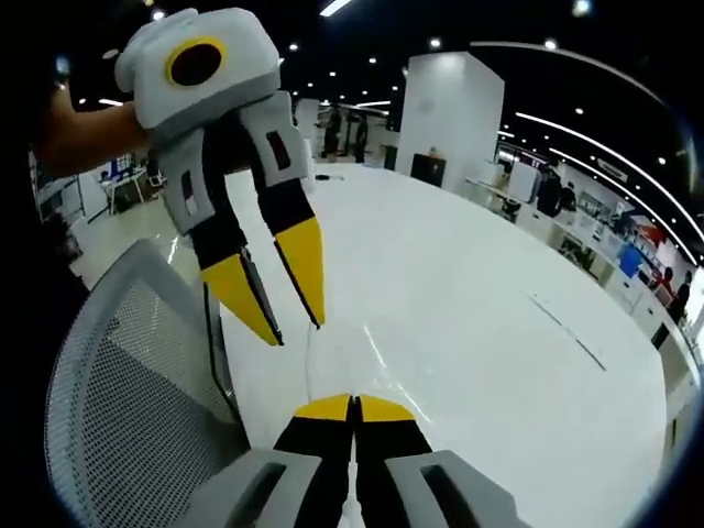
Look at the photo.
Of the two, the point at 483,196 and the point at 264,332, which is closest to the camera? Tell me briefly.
Going with the point at 264,332.
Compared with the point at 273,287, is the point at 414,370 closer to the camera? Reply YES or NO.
YES
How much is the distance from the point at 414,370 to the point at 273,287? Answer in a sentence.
They're about 25.4 cm apart.
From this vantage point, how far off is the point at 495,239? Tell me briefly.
70.2 cm, roughly.
